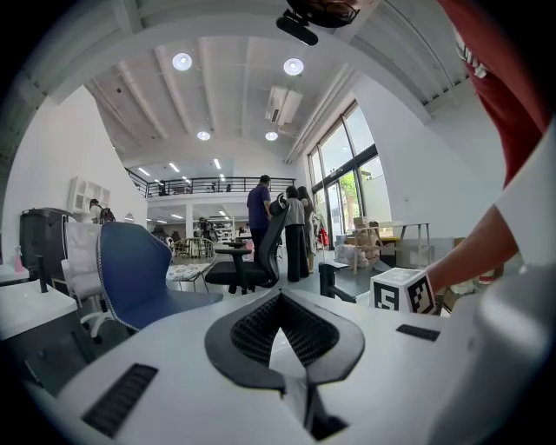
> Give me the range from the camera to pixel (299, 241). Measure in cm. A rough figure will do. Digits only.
197
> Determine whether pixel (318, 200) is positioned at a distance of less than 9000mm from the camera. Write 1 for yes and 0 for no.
1
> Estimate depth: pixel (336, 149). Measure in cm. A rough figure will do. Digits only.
398
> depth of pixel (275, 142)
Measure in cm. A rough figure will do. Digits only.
586
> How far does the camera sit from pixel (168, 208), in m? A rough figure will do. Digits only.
5.16
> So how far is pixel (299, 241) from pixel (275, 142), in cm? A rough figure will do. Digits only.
582
